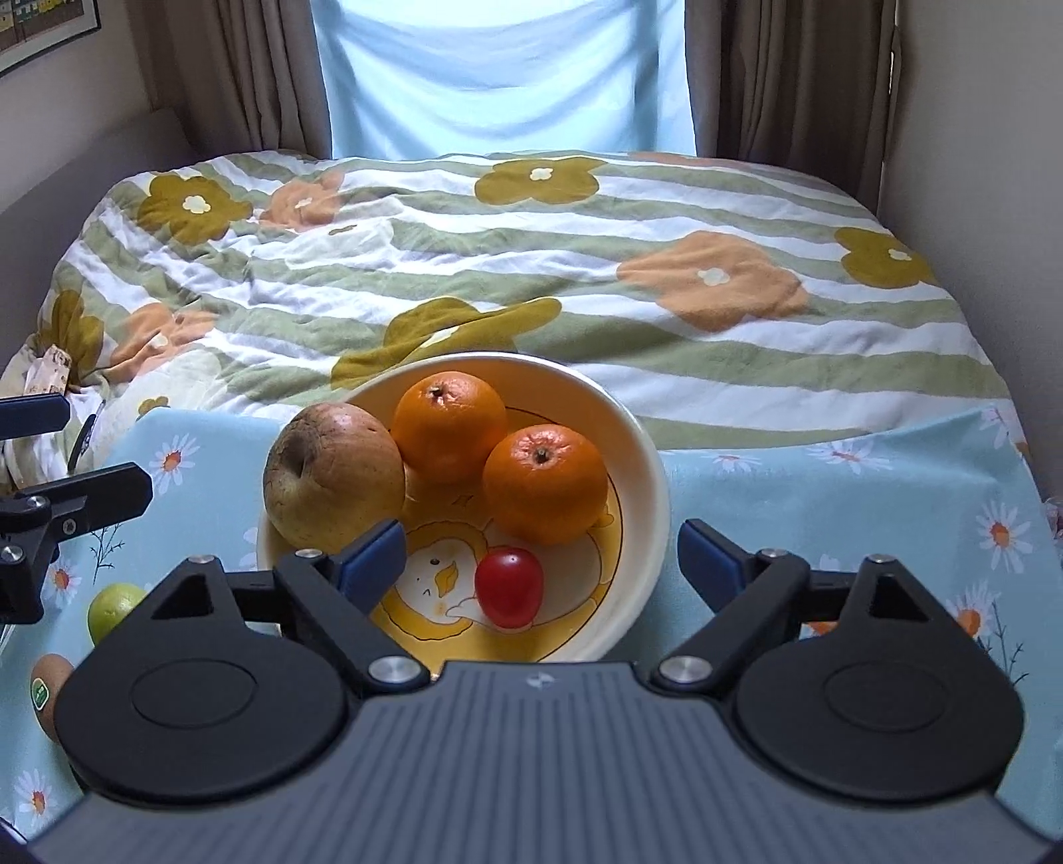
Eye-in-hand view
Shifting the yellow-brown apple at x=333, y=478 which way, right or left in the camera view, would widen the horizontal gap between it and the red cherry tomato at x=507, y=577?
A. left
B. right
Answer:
A.
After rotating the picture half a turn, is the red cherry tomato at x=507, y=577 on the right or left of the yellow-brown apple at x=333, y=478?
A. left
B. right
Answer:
A.
